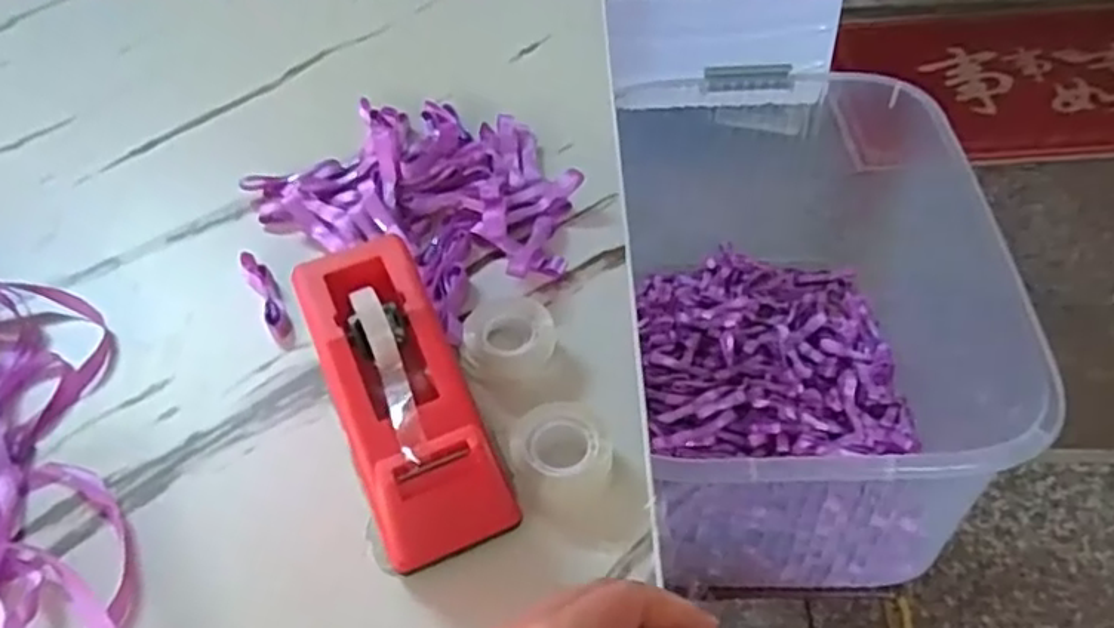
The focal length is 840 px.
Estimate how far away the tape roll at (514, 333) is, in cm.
44.7
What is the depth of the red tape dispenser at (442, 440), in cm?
39.8
